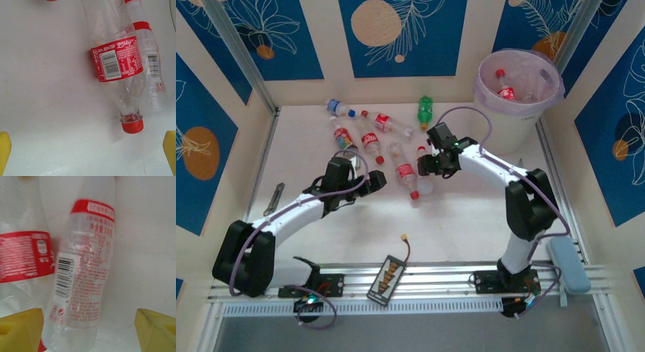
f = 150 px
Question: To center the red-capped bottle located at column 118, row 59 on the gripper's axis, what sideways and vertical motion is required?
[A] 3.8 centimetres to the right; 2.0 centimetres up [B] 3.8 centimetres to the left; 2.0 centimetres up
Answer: [A] 3.8 centimetres to the right; 2.0 centimetres up

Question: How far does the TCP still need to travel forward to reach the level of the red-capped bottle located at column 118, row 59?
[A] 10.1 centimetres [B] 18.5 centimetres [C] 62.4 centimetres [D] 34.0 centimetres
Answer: [A] 10.1 centimetres

